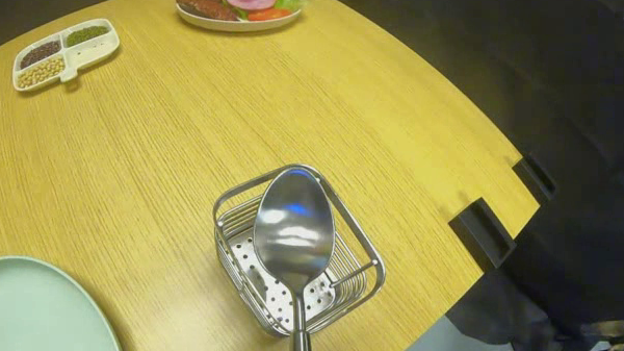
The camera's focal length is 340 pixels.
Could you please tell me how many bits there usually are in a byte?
A byte usually has eight bits.
Need to know the nearer one: the divided snack tray at (67, 53) or the mint-green plate at (48, 337).
The mint-green plate.
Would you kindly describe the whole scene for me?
A metal spoon is seen over a silver wire basket on a light wood-grain table with a curved edge. A pale green plate is partly visible at the lower left, and a white divided tray holding small beans or grains sits at the upper left. At the top is part of a white plate with colourful food on it, and the area beyond the table is dark.
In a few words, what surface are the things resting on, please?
A wood-grain tabletop
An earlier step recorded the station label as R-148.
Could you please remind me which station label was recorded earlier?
The station label recorded earlier was R-148.
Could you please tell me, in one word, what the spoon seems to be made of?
Metal
